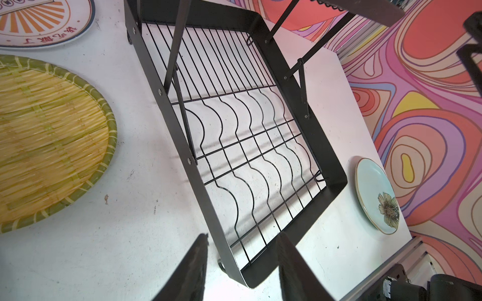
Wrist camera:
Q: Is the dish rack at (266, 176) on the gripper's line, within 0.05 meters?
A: Nope
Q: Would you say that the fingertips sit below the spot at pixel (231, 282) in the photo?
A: Nope.
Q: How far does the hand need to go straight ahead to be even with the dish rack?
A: Close to 0.203 meters.
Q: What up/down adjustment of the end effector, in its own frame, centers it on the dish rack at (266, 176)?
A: Shift 0.101 meters down.
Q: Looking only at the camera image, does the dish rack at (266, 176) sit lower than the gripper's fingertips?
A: Nope.
